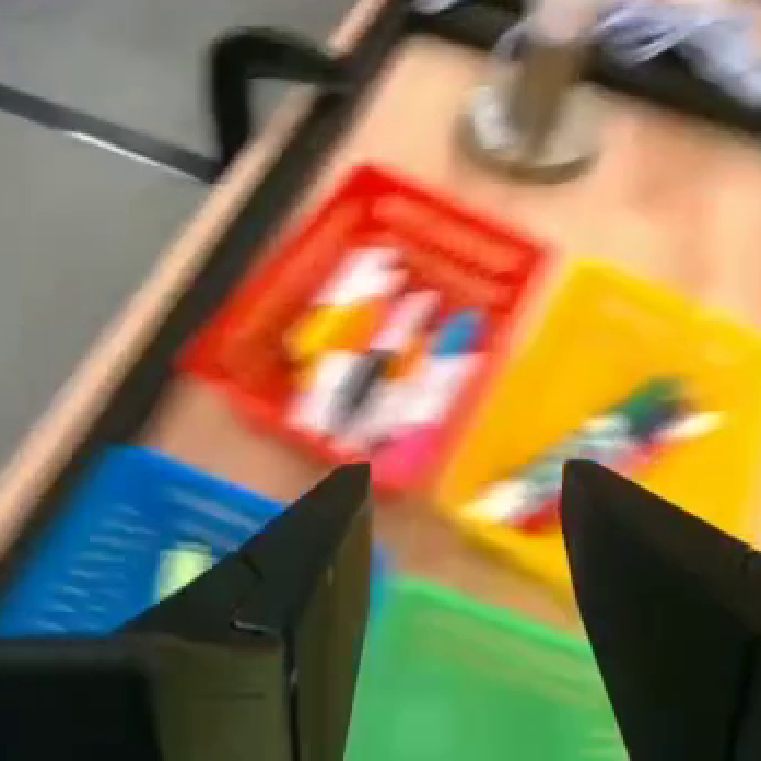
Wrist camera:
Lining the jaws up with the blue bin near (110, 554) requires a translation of 0.132 m left and 0.111 m down.
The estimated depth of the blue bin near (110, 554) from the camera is 0.287 m.
